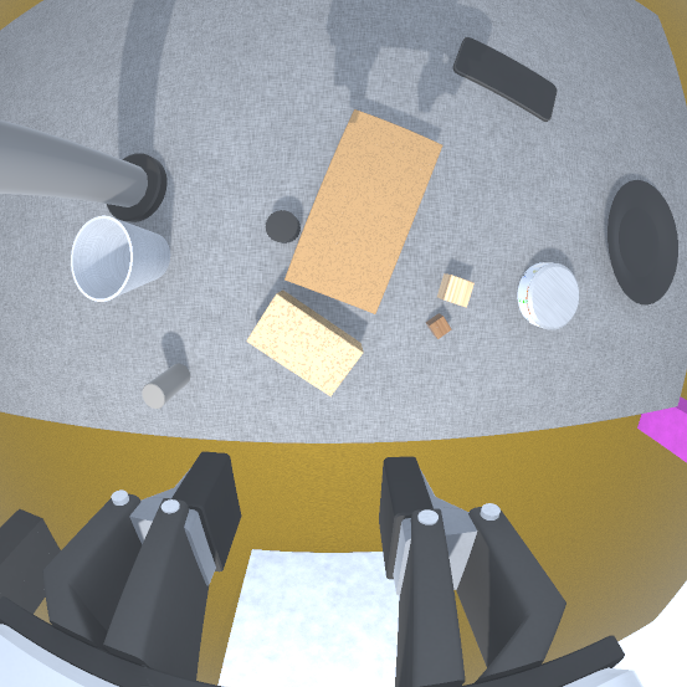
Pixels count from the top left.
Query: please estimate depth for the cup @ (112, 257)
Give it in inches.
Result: That's 13.4 inches.
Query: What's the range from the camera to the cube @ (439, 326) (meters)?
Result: The cube @ (439, 326) sits about 0.389 meters away.
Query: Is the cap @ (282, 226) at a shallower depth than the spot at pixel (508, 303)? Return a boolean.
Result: True
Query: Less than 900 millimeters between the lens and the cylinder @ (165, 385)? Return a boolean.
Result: True
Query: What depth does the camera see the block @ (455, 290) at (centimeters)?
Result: 36.9 centimeters from the camera.
